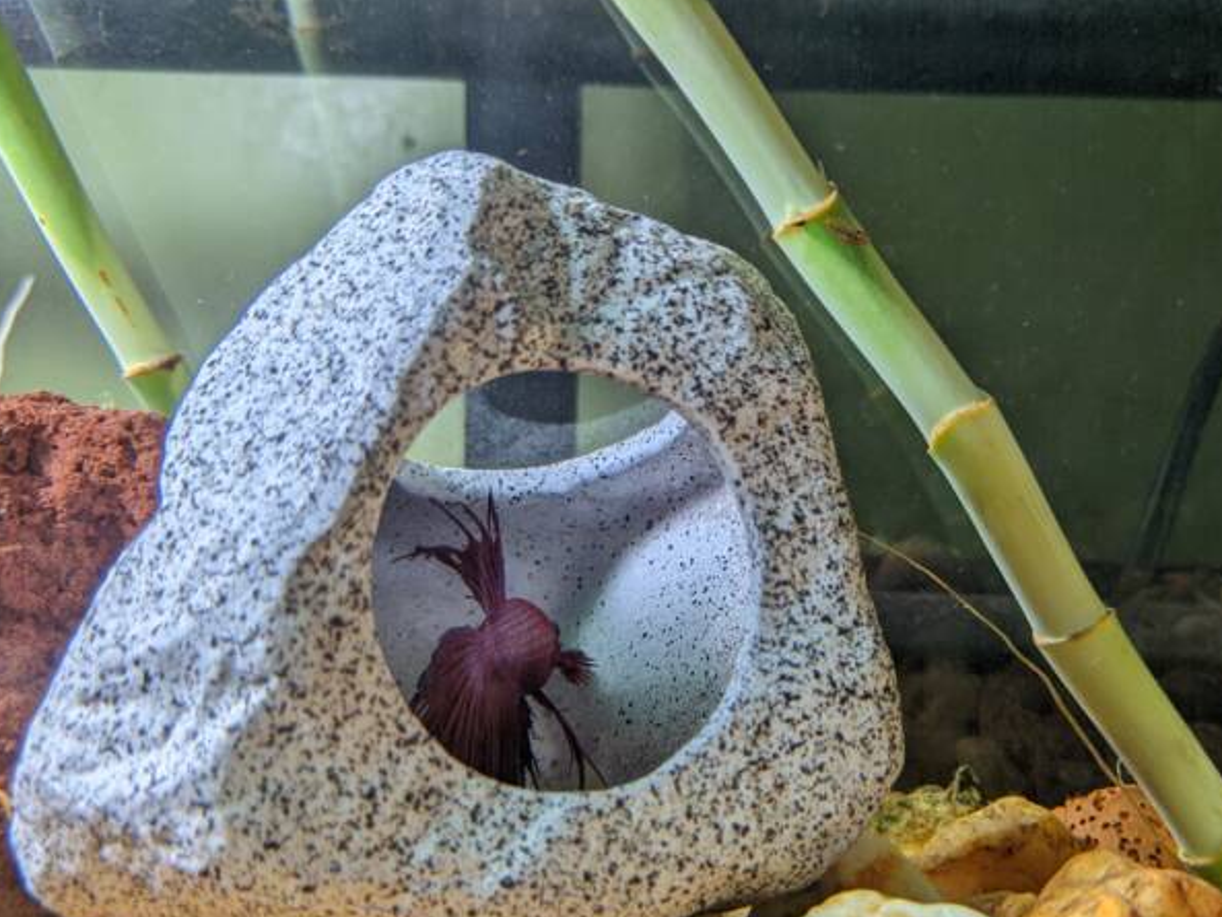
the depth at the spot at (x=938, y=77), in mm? 398 millimetres
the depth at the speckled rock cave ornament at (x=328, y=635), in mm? 254 millimetres
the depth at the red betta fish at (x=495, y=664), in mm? 295 millimetres
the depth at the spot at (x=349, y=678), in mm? 255 millimetres
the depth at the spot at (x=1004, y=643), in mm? 403 millimetres
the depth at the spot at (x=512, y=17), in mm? 389 millimetres
